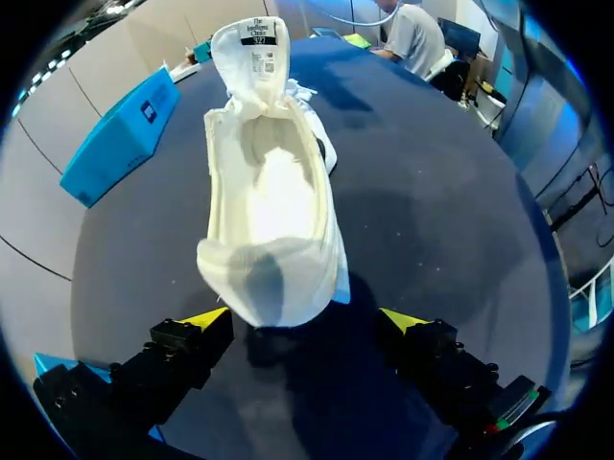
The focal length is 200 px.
pixel 451,224 camera range: 174 mm
farther from viewpoint pixel 445,306 vs pixel 179,157: Pixel 179,157
depth to pixel 138,236: 229 mm
farther object (pixel 303,364 | pixel 337,112): Pixel 337,112
